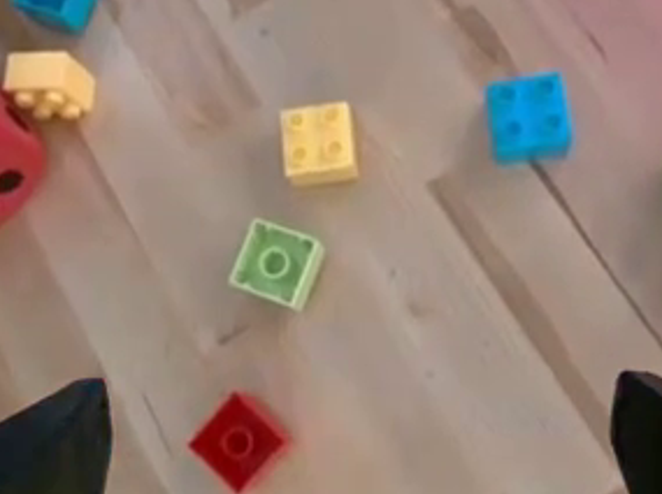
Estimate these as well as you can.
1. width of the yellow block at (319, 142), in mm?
That'd be about 32 millimeters.
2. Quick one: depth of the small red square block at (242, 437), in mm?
328 millimeters.
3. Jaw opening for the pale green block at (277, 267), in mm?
Best guess: 36 millimeters.
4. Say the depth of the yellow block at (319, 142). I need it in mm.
343 millimeters, roughly.
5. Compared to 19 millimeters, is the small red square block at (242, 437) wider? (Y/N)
Y.
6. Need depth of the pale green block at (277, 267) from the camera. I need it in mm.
Maybe 340 millimeters.
